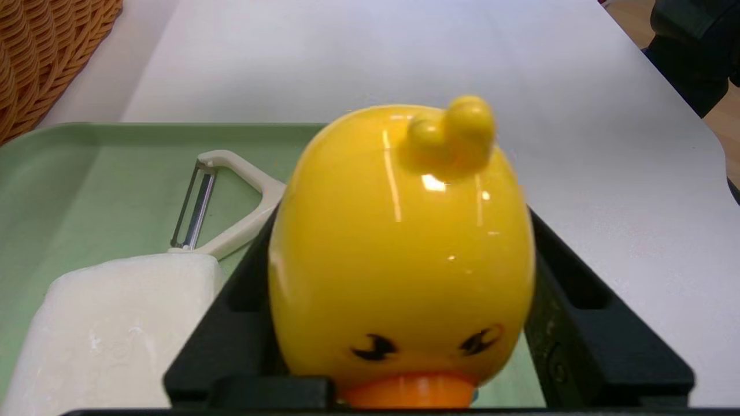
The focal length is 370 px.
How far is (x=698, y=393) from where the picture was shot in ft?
0.493

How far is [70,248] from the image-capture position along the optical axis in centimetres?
17.3

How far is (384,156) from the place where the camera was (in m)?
0.068

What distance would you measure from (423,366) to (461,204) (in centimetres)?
3.1

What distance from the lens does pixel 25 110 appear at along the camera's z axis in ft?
0.688

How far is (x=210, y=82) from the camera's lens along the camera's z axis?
257mm

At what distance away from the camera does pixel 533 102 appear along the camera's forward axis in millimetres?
261

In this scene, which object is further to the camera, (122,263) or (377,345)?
(122,263)

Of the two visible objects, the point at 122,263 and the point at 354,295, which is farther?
the point at 122,263

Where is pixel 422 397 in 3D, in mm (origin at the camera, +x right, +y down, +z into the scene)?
(10, 35, 70)

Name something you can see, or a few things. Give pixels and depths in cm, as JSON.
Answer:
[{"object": "yellow duck toy", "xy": [399, 249], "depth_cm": 6.4}, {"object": "white block", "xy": [110, 329], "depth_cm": 12.5}]

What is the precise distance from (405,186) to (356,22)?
29.5 centimetres

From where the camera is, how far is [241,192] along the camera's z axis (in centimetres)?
19.7

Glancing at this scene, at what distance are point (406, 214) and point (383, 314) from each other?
1.8cm

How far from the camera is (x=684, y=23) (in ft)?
0.955

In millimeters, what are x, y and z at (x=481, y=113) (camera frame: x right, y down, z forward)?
(19, -16, 62)

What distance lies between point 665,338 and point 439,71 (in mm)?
212

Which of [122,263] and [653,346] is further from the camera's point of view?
[122,263]
